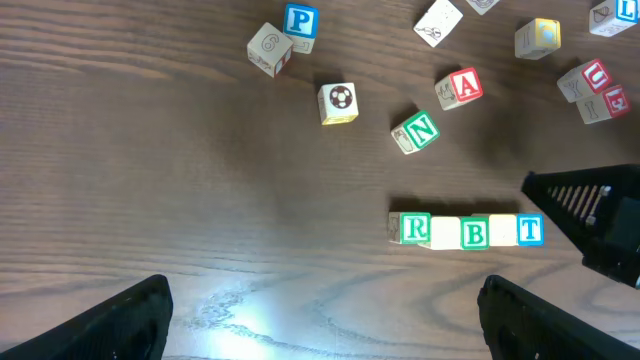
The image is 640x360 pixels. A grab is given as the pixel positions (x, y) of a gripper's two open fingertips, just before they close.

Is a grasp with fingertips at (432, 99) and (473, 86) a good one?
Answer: Yes

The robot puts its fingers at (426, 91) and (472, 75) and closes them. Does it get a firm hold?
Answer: Yes

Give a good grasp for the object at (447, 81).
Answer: [[437, 63], [468, 122]]

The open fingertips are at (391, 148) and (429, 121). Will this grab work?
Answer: Yes

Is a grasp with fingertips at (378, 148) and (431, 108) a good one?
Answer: Yes

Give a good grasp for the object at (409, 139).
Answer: [[389, 115], [425, 157]]

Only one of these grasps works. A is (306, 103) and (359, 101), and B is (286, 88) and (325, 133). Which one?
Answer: A

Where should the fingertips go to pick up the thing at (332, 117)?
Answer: [[307, 109], [359, 106]]

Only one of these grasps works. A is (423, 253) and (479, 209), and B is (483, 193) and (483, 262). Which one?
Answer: B

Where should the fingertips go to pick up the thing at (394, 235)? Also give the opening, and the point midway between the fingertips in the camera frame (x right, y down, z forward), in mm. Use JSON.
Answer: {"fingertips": [[460, 203], [460, 256]], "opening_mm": 54, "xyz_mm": [140, 50, 329]}

